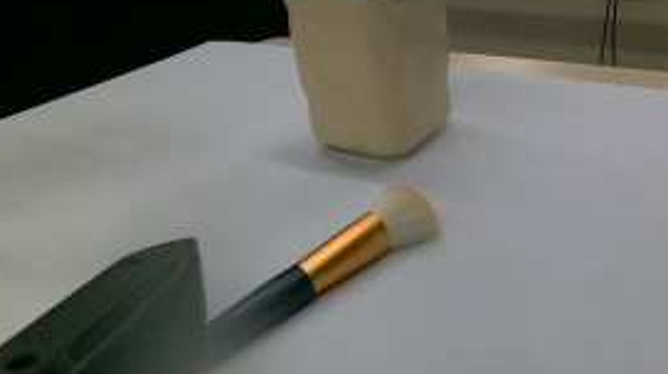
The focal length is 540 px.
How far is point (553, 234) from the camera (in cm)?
27.4
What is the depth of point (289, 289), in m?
0.236
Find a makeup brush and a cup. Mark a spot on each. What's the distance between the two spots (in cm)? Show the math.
Makeup brush: pixel (400, 225), depth ~ 26.6 cm
Cup: pixel (368, 6), depth ~ 29.2 cm
Difference across the image ~ 12.1 cm
Depth difference = 29.2 - 26.6 = 2.6 cm
Straight-line distance = sqrt(difference across the image**2 + depth difference**2) = sqrt(12.1**2 + 2.6**2) = 12.4 cm
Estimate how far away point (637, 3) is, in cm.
136.7
